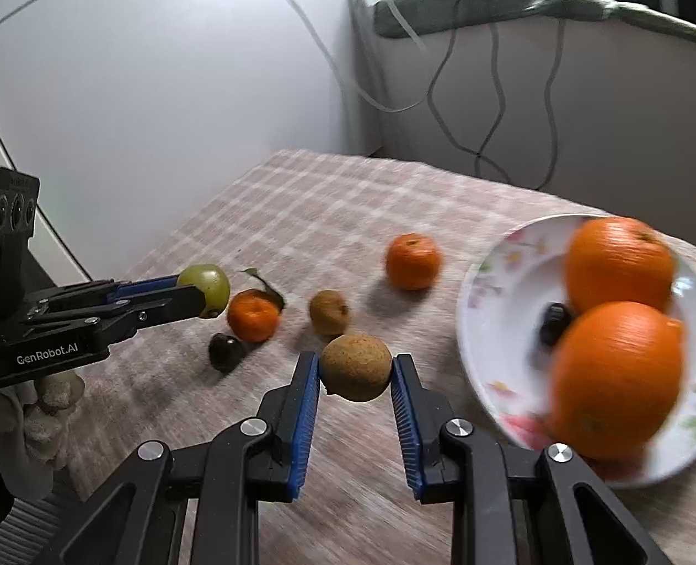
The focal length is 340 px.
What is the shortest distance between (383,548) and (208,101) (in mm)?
517

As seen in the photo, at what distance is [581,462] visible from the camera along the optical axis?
0.058 m

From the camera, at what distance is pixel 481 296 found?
180 mm

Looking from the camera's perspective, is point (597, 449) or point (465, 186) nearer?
point (597, 449)

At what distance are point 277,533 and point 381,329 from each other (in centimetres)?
14.0

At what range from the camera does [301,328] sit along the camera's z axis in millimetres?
235

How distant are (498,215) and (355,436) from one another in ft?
0.695

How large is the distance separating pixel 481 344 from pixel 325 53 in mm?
582

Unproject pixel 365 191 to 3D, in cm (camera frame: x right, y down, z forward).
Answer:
(1.8, -9.4, 34.1)

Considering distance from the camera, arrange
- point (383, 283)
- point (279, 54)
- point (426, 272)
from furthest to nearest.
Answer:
point (279, 54), point (383, 283), point (426, 272)

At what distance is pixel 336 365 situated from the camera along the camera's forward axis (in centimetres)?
11.3

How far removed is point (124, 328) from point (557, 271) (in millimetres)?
253

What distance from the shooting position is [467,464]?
0.066m

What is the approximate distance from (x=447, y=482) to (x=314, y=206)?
314 mm

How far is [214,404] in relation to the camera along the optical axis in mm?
203

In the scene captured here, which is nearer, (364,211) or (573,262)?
(573,262)

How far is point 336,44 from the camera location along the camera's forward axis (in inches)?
20.47

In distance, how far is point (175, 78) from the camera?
349 millimetres

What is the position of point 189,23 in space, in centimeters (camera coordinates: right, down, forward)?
(-21.8, -35.1, 32.5)

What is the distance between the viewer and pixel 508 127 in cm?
48.4

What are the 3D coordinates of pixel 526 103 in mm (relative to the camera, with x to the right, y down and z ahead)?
(285, -285, 433)

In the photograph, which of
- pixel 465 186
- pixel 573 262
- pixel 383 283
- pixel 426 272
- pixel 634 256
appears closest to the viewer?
pixel 634 256
